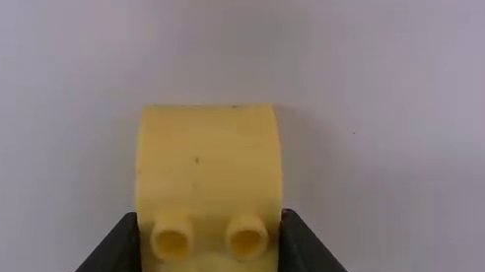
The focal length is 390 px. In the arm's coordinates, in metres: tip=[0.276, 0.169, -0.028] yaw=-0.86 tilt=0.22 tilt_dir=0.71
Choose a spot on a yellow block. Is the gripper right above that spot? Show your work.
Yellow block: pixel (207, 170)
Going straight down, the gripper lands at: (209, 233)
Offset right in the picture ≈ 0.000 m
Offset up in the picture ≈ 0.021 m
Picture right, in the arm's axes = (cos(yaw), sin(yaw)) = (cos(-0.86), sin(-0.86)) = (0.652, -0.758)
Picture up, in the arm's axes = (-sin(yaw), cos(yaw)) = (0.758, 0.652)
Move = offset right × picture right + offset up × picture up = 0.000 × (0.652, -0.758) + 0.021 × (0.758, 0.652) = (0.016, 0.014) m
Goal = tip + move = (0.276, 0.169) + (0.016, 0.014) = (0.292, 0.183) m
Distance to move = √(0.016² + 0.014²) = 0.021 m
Lined up (within 0.02 m)? 0.021 ≥ 0.02, so no
